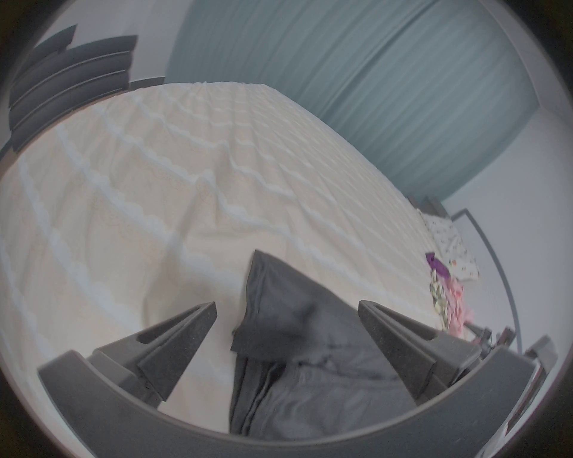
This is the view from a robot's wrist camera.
**Question:** How far away from the viewer does pixel (288, 271) sit?
**Answer:** 15.9 centimetres.

**Question:** quick check: pixel (189, 130) or pixel (188, 204) closer to cam?
**Answer:** Pixel (188, 204).

**Question:** Which of pixel (310, 142) and pixel (293, 119) is at the front, depth-wise?
**Answer:** Pixel (310, 142).

**Question:** I wonder if pixel (326, 223) is further away from the camera than pixel (286, 325). True or false?
**Answer:** True.

